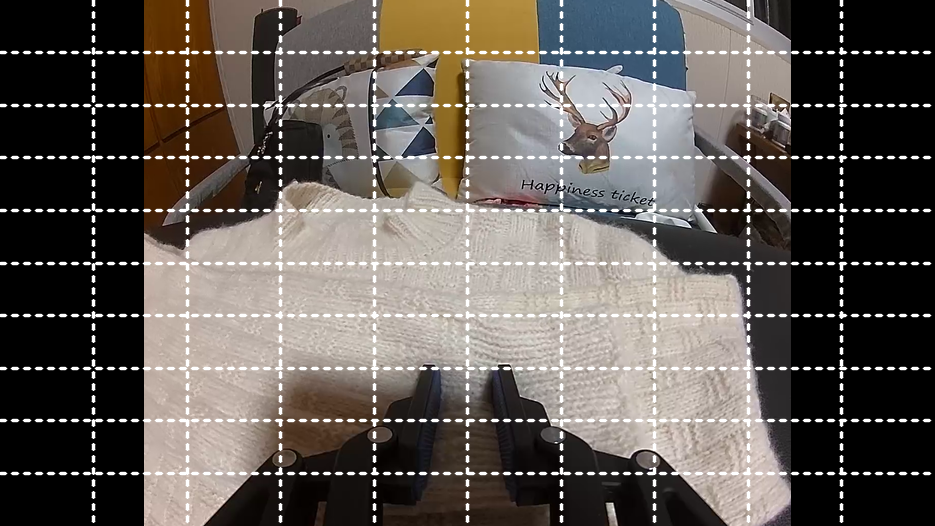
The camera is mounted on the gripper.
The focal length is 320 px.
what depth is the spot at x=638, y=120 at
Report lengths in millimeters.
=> 508 mm
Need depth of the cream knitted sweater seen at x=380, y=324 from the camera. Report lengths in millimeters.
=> 137 mm
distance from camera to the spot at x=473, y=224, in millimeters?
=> 206 mm
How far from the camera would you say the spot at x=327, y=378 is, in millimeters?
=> 114 mm
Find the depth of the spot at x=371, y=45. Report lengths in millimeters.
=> 621 mm
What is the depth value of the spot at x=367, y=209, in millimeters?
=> 235 mm
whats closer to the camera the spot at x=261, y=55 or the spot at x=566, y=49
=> the spot at x=566, y=49
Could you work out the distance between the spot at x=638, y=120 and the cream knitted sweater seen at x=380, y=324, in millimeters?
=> 610 mm
